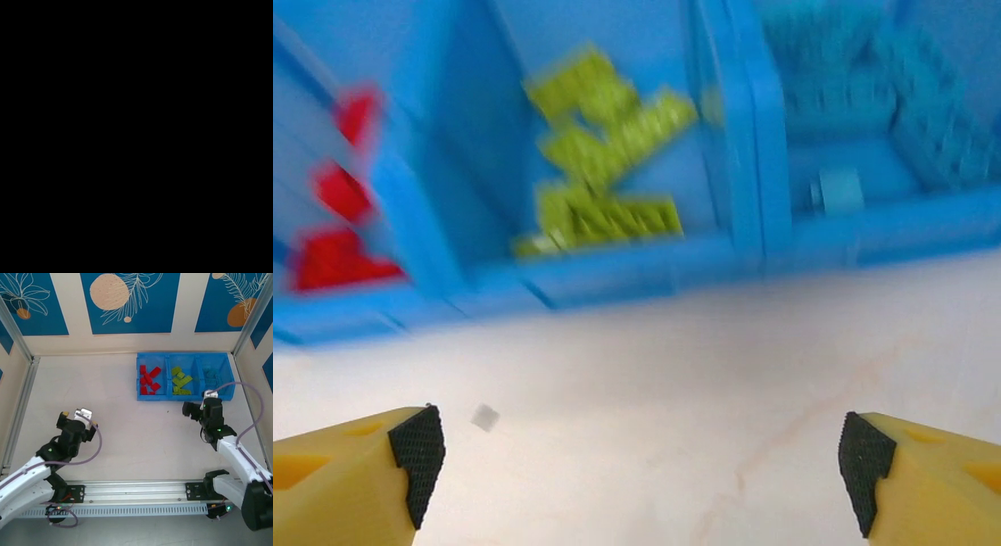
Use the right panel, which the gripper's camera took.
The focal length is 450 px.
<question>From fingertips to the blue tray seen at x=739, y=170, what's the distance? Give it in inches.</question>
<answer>4.7 inches</answer>
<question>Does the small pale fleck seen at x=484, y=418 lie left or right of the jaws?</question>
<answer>left</answer>
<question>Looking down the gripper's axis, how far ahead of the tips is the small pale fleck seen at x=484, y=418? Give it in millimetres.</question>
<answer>110 millimetres</answer>
